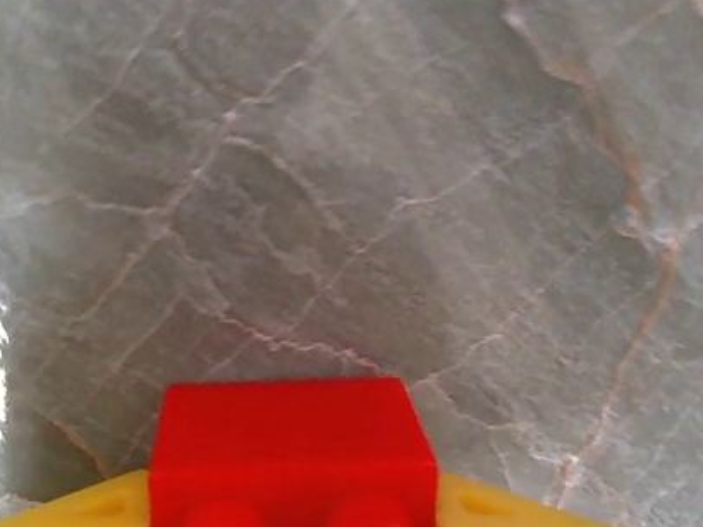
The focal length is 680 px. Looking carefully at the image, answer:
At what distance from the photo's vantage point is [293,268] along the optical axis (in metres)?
0.086

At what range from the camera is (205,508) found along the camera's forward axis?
0.072 meters

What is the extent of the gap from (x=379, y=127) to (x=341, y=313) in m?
0.025

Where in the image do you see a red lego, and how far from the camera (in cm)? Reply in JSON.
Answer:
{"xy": [291, 443], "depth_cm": 7.7}

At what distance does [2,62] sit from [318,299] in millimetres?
47

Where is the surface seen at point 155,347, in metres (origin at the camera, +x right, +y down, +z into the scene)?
(-0.025, 0.011, 0.085)

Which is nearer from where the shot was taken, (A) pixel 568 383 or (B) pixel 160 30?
(B) pixel 160 30

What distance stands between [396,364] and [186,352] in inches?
1.12

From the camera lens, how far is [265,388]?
88mm

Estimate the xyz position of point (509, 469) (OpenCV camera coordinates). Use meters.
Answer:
(0.024, 0.031, 0.105)

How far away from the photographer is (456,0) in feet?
0.261

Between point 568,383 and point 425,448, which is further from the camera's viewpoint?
point 568,383

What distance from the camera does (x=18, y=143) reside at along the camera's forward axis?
7.3 cm

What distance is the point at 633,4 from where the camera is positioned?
8.5 cm

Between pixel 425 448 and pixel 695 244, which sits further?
pixel 695 244

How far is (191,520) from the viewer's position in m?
0.071

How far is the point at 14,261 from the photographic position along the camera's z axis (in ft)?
0.254
